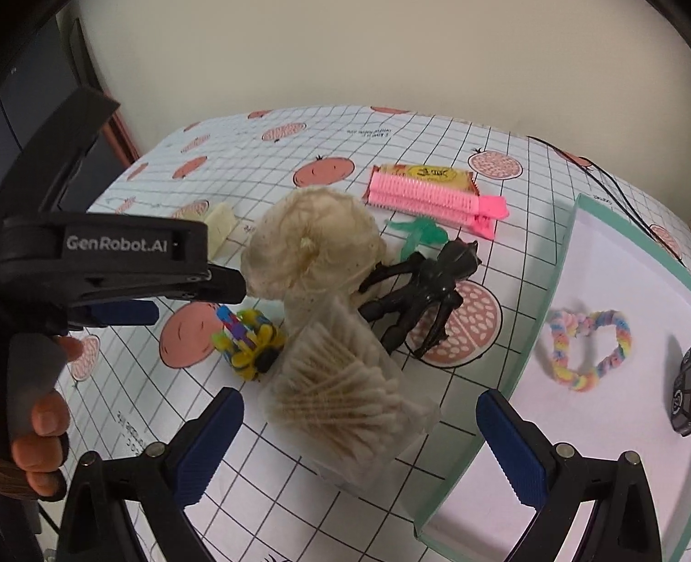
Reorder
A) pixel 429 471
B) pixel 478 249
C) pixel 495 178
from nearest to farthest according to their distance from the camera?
pixel 429 471, pixel 478 249, pixel 495 178

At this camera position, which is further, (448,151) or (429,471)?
(448,151)

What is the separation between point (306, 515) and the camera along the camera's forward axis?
113 mm

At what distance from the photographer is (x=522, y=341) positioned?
0.503ft

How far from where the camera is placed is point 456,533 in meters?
0.091

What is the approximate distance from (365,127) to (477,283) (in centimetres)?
29.8

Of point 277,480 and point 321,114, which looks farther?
point 321,114

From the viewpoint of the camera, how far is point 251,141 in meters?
0.422

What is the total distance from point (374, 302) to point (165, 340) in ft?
0.594

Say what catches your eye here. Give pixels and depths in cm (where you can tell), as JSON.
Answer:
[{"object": "pink hair roller", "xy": [428, 195], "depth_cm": 19.6}, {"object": "tray", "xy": [551, 278]}]

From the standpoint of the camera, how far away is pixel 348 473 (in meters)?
0.105

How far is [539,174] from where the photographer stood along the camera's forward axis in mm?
256

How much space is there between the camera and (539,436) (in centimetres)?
6.2

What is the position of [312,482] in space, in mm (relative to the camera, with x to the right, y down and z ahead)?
(-20, 111, 125)

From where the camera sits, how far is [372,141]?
336mm

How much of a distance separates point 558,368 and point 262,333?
0.179m

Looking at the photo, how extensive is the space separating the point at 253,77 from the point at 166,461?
71.9 centimetres

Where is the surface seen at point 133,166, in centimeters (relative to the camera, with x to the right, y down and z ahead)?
(-62.7, -35.5, 60.5)
